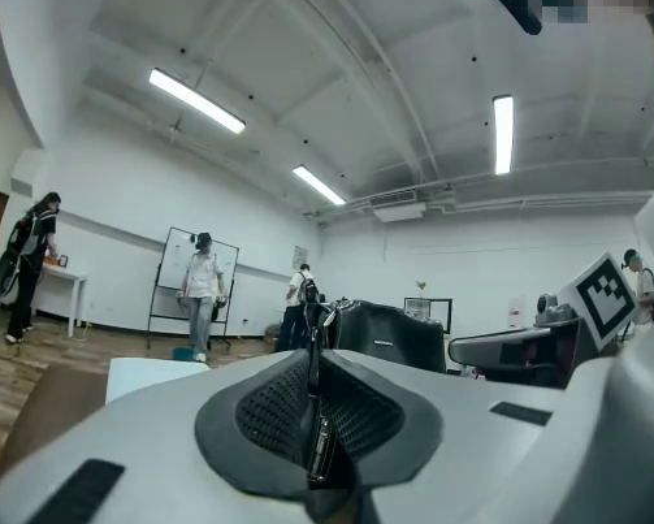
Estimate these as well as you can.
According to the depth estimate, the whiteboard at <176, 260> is 2.44m from the camera.
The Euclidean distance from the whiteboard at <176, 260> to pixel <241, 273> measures 1.27m.
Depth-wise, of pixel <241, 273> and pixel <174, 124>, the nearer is pixel <174, 124>.
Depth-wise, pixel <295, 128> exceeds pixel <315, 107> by 0.37m.
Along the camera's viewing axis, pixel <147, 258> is 2.23m out.
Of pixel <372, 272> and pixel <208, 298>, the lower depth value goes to pixel <208, 298>.
